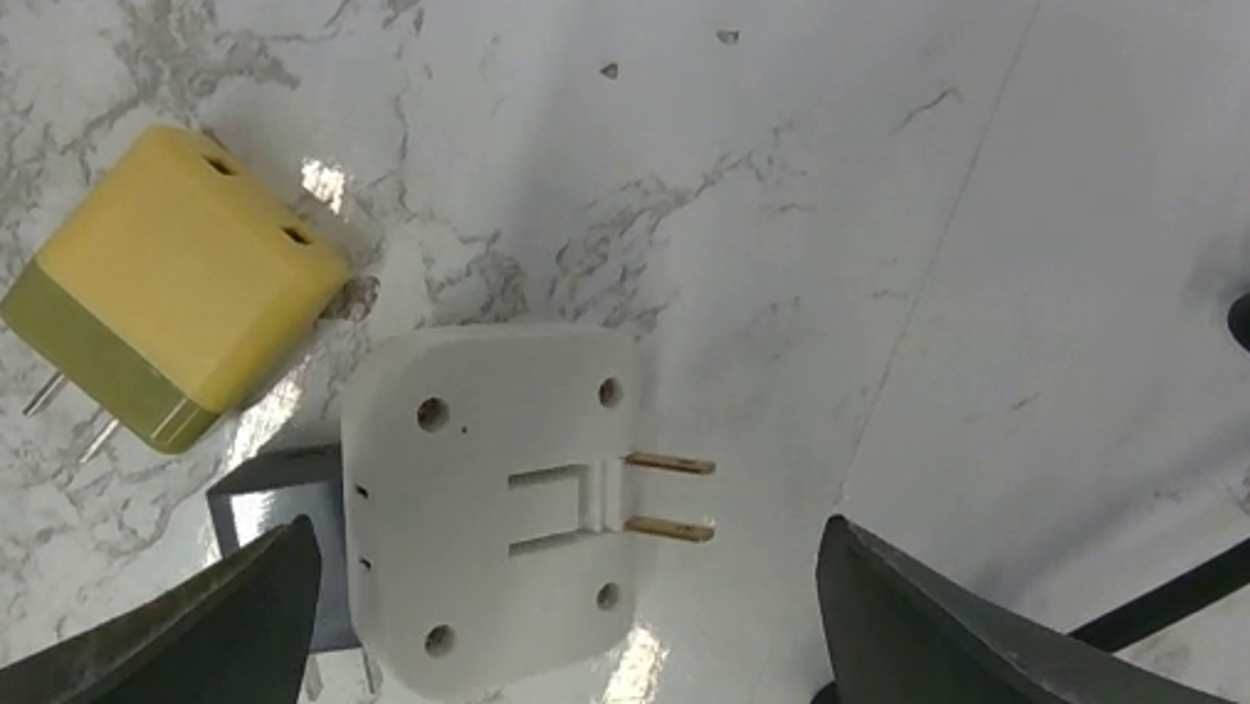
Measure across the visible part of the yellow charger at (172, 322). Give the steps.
Actual size ≈ 4.1 cm
Endpoints: (63, 226), (248, 389)
Size in the image = √((248 - 63)² + (389 - 226)²) = 247 px
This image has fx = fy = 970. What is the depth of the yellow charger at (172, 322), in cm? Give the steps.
Depth = focal length · actual size / size in the image = 970 · 4.1 / 247 = 16.1 cm
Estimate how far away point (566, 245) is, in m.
0.188
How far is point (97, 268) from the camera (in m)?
0.163
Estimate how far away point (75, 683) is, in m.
0.087
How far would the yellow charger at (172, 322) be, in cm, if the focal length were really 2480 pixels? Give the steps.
Depth = focal length · actual size / size in the image = 2480 · 4.1 / 247 = 41.2 cm
